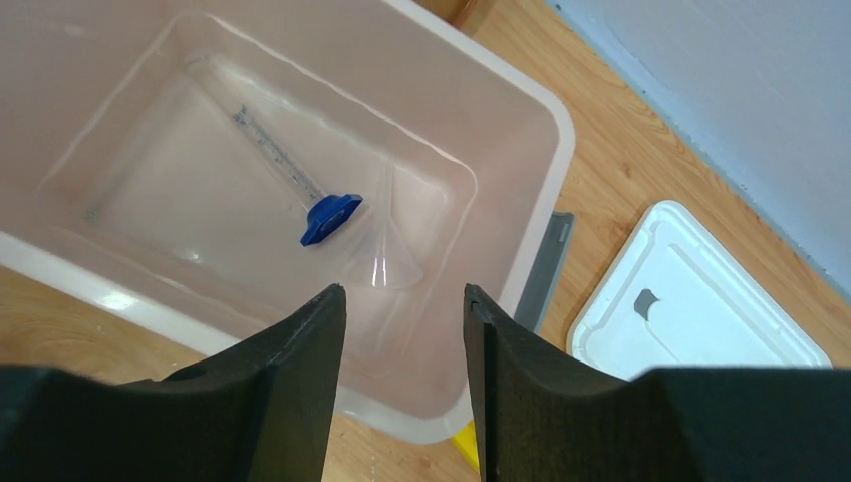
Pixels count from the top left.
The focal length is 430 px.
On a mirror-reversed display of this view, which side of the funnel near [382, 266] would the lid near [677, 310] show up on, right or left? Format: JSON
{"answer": "left"}

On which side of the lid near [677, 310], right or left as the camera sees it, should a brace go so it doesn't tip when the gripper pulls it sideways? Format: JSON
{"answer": "left"}

